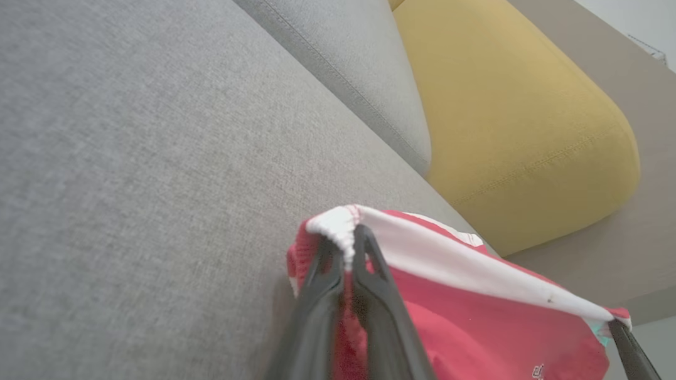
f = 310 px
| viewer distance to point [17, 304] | 8 centimetres. |
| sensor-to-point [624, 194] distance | 61 centimetres. |
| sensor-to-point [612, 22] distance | 123 centimetres. |
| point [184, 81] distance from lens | 16 centimetres. |
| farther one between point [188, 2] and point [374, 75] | Point [374, 75]. |
